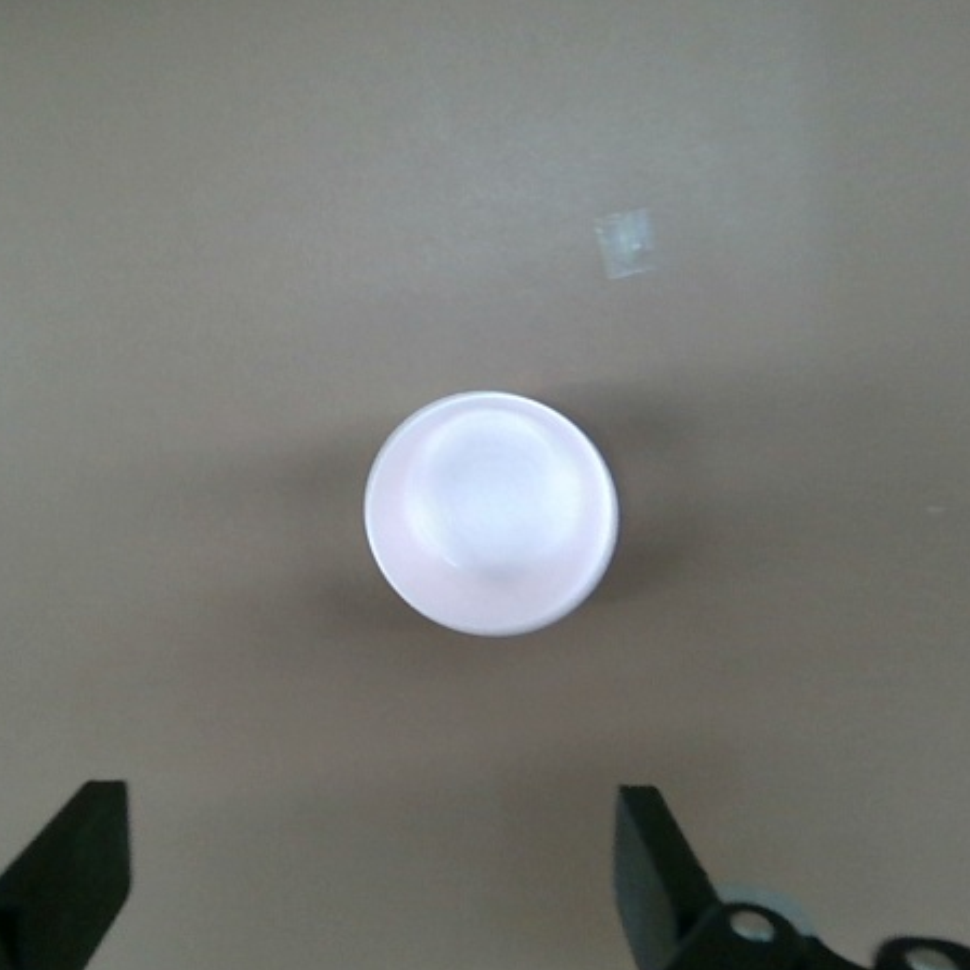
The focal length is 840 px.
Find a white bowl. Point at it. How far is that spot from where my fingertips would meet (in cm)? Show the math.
Where the fingertips would meet: pixel (375, 803), depth ≈ 16.4 cm
White bowl: pixel (491, 500), depth ≈ 44.3 cm
Forward = object depth - fingertip depth = 44.3 - 16.4 = 27.9 cm
Right of the fingertips ≈ 4.4 cm
Down from the fingertips ≈ -5.5 cm
Distance = sqrt(forward^2 + right^2 + down^2) = sqrt(27.9^2 + 4.4^2 + (-5.5)^2) = 28.8 cm
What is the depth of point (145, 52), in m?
0.413
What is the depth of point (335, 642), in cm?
47.2
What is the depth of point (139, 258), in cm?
43.6
